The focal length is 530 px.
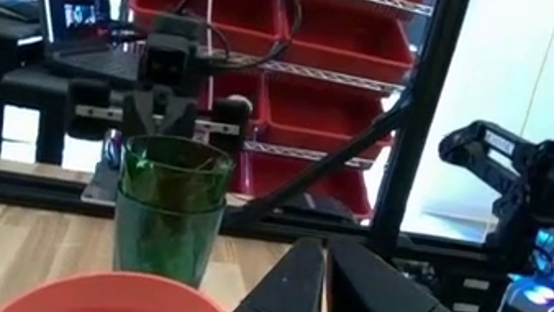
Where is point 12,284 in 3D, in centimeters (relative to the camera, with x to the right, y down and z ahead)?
(-26.8, 13.0, 52.6)

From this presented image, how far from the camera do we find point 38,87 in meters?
0.995

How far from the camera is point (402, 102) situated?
0.771 m

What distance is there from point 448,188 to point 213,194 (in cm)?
276.0

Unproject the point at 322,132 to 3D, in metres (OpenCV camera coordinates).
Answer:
(0.204, -0.106, 2.432)

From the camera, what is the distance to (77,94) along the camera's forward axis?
548 mm

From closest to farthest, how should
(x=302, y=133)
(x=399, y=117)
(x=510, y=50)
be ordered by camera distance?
1. (x=399, y=117)
2. (x=302, y=133)
3. (x=510, y=50)

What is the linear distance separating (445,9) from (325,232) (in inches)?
14.50

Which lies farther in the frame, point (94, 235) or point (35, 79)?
point (35, 79)

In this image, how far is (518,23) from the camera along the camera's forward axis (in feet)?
9.119

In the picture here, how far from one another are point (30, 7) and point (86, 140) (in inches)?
32.91

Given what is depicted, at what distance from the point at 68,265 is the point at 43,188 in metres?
0.205

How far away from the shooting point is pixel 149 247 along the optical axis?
40.4 centimetres

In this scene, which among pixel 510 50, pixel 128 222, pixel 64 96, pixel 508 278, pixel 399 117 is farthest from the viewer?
pixel 510 50

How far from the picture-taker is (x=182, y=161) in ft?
1.450

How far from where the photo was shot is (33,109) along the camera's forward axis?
1016 millimetres

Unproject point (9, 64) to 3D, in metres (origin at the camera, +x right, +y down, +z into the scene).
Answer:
(-0.505, -0.171, 0.995)

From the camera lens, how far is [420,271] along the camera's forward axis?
0.859m

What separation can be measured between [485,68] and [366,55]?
0.756 metres

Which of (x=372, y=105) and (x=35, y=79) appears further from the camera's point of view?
(x=372, y=105)

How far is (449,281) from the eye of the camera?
0.872 meters

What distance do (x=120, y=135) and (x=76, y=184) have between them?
26.1 centimetres

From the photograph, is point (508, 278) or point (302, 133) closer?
point (508, 278)
